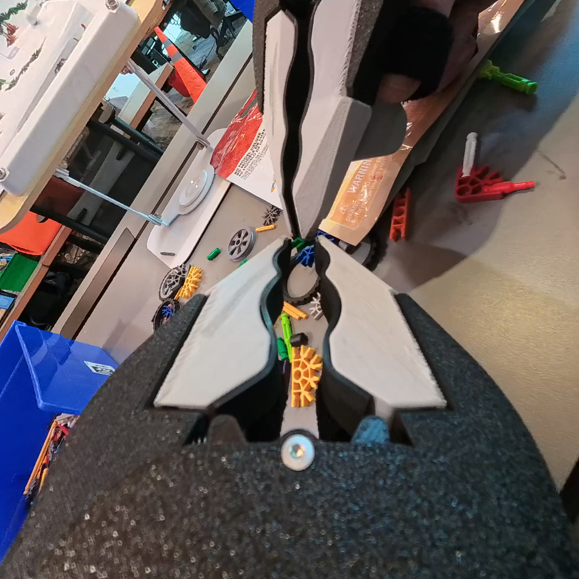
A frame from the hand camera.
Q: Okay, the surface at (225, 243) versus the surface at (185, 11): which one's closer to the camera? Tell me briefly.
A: The surface at (225, 243), by the look of it.
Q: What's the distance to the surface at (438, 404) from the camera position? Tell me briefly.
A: Around 6.3cm.
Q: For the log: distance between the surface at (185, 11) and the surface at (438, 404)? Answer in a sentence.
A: The distance is about 459.4cm.
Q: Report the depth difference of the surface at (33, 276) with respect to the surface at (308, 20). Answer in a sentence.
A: It's 139.0cm farther away.
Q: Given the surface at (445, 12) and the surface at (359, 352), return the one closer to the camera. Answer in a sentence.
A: The surface at (359, 352) is in front.
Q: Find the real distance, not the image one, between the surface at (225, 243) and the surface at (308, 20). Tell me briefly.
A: About 22.7cm apart.
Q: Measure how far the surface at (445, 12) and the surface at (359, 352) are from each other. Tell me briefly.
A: ~12.8cm
